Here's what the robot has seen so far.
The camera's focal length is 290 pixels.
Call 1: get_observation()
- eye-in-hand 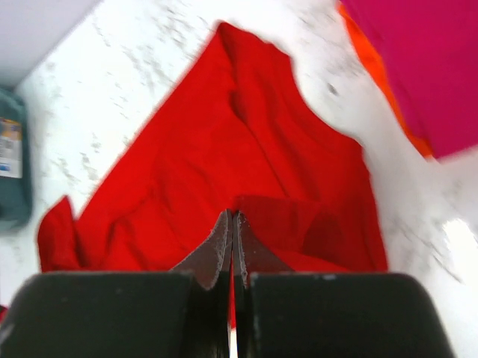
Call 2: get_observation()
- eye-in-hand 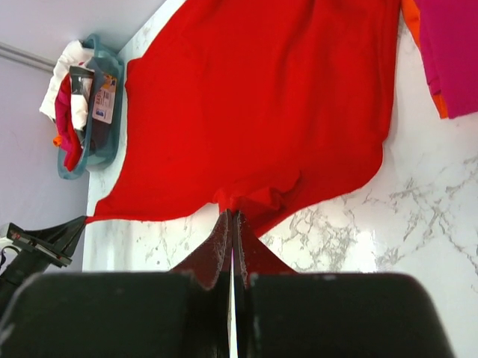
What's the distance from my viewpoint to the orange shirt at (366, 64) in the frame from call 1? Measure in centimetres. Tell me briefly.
Depth: 26.8 cm.
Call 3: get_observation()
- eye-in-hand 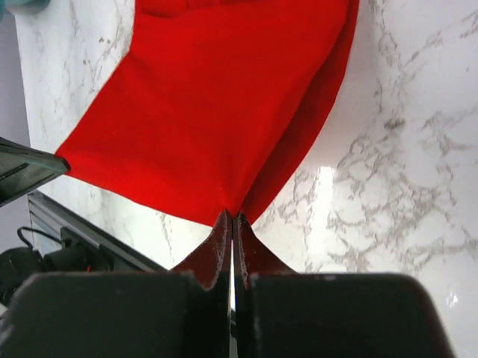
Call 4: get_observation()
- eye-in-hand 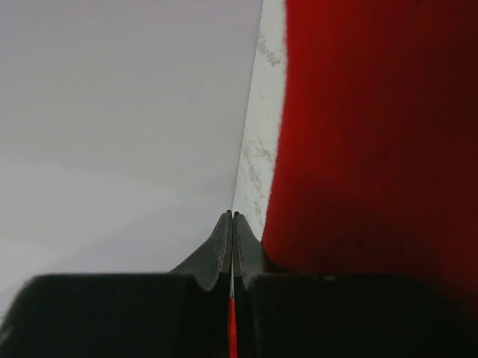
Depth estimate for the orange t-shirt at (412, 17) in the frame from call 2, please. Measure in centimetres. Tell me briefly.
25.7 cm from the camera.
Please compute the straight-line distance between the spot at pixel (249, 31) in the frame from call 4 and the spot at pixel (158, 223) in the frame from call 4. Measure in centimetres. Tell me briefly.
About 43.5 cm apart.
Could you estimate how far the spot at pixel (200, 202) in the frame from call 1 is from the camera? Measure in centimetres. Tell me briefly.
The depth is 36.0 cm.
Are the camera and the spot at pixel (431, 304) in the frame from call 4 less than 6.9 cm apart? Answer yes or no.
Yes.
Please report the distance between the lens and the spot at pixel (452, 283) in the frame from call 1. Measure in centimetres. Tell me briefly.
That's 23.0 cm.
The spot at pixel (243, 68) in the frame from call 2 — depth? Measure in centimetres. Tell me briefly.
41.5 cm.
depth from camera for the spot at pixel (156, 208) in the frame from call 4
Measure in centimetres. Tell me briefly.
Its depth is about 54.8 cm.
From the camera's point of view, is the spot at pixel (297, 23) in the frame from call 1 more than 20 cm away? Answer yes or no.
Yes.
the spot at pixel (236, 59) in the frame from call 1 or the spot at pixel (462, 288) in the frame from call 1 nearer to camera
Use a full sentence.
Pretty sure it's the spot at pixel (462, 288) in the frame from call 1.
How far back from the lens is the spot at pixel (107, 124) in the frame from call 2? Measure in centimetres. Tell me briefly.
70.8 cm.
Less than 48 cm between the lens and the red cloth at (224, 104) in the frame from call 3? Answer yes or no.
Yes.
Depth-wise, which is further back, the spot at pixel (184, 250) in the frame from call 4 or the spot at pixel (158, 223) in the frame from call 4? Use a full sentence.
The spot at pixel (184, 250) in the frame from call 4 is further away.
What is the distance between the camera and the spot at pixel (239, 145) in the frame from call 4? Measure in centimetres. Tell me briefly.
43.1 cm or so.
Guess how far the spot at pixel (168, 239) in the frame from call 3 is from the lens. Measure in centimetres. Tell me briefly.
The depth is 39.9 cm.
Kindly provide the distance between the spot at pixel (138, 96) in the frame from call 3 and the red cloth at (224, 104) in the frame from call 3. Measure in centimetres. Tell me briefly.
Somewhere around 11.3 cm.
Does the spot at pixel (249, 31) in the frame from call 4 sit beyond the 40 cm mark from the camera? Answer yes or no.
No.
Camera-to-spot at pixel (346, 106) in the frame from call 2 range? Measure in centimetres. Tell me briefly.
I'd say 29.5 cm.
